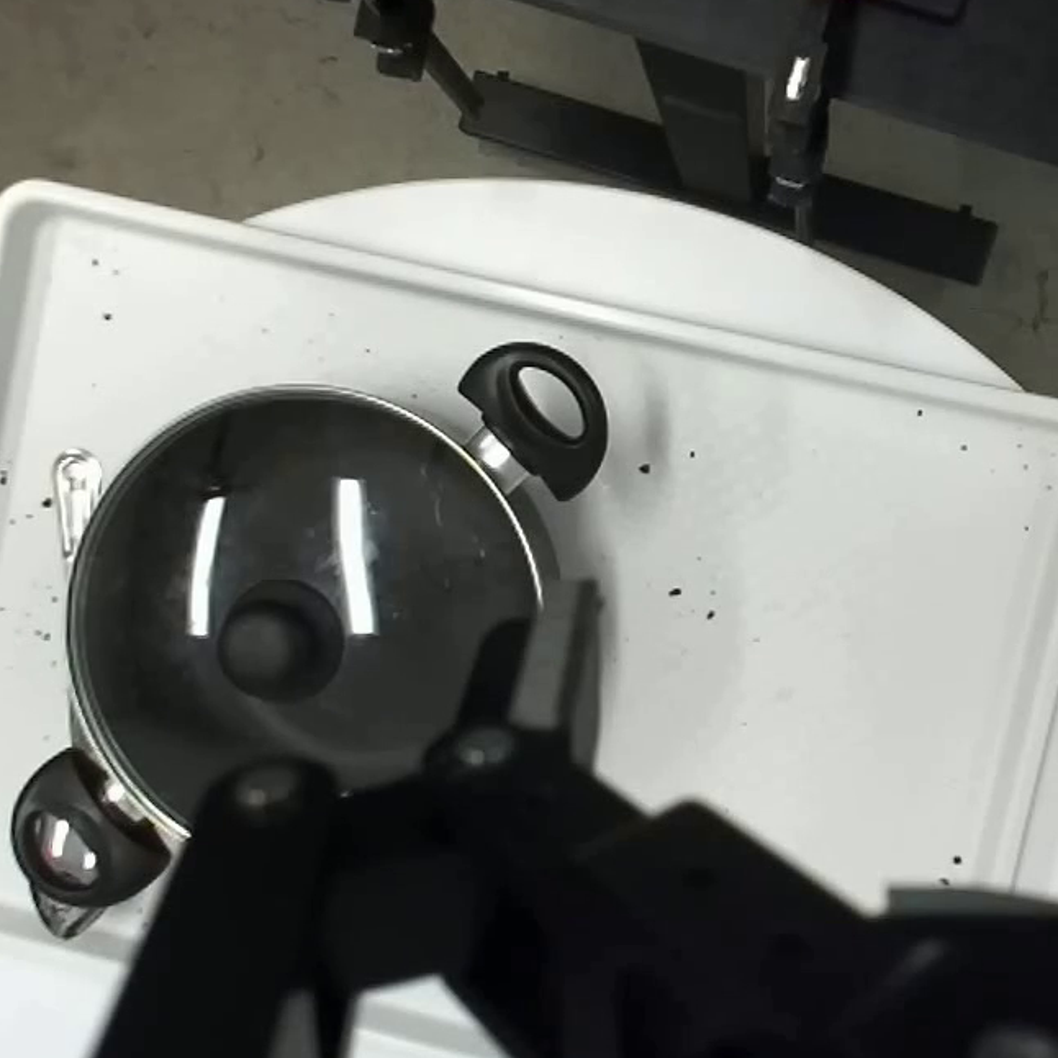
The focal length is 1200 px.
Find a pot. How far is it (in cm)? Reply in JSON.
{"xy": [311, 542], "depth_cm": 71.5}
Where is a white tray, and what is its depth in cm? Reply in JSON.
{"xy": [836, 556], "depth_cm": 69.4}
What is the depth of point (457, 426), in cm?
71.9
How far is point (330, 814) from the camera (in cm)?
10.5
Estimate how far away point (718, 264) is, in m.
0.704
